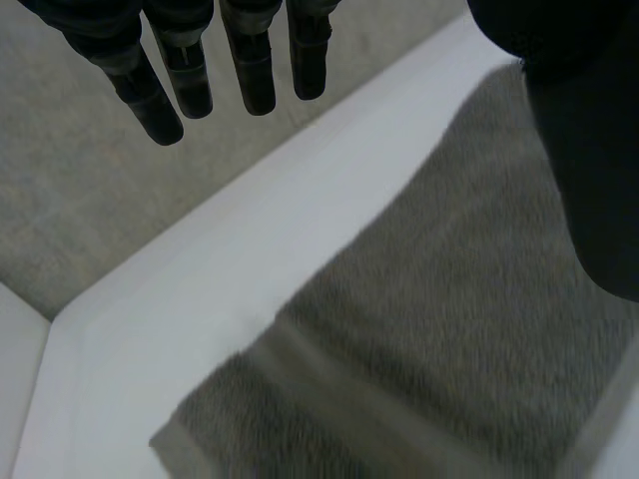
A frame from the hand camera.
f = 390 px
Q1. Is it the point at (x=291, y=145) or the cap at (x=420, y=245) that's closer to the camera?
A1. Not in the image

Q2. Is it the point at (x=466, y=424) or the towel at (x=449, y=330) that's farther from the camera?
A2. The towel at (x=449, y=330)

